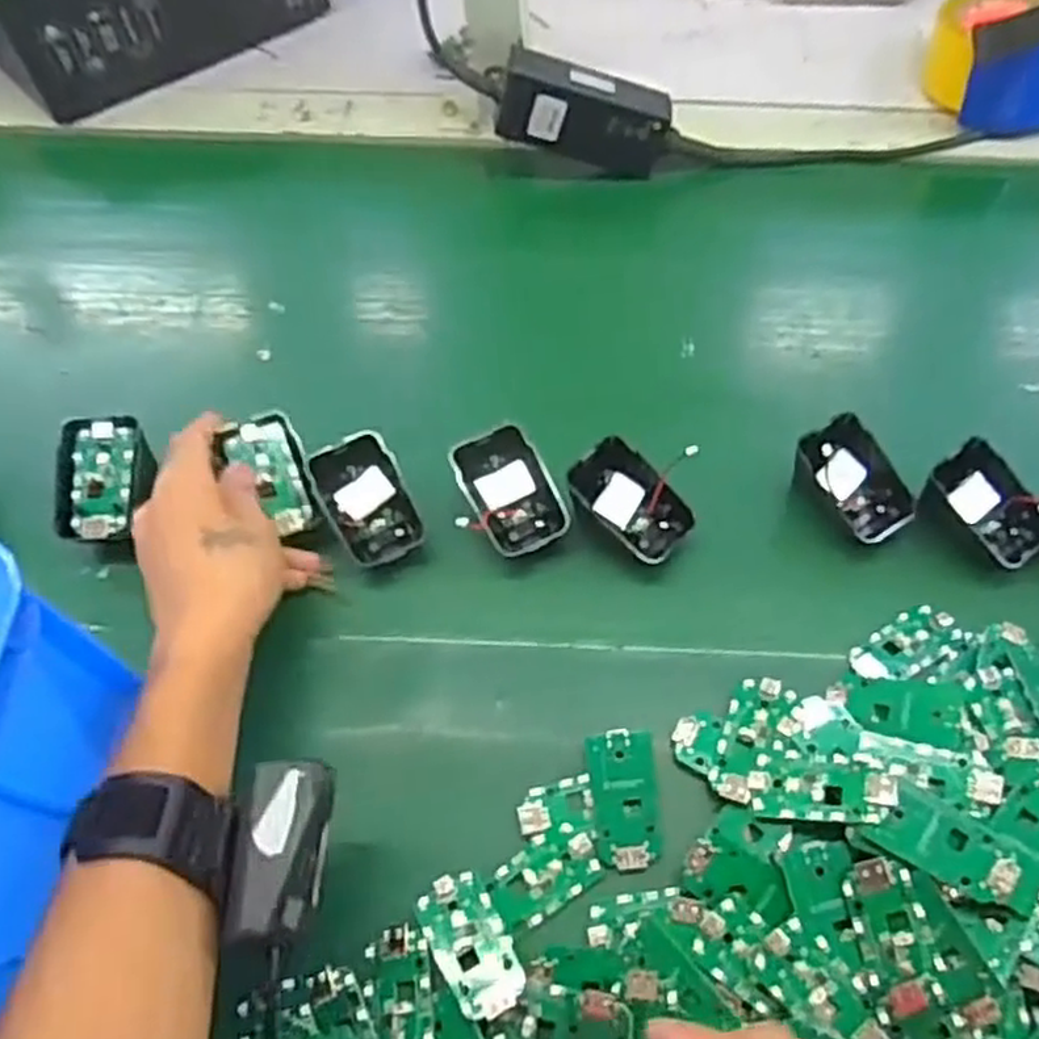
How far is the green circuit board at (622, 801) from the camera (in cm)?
42.6
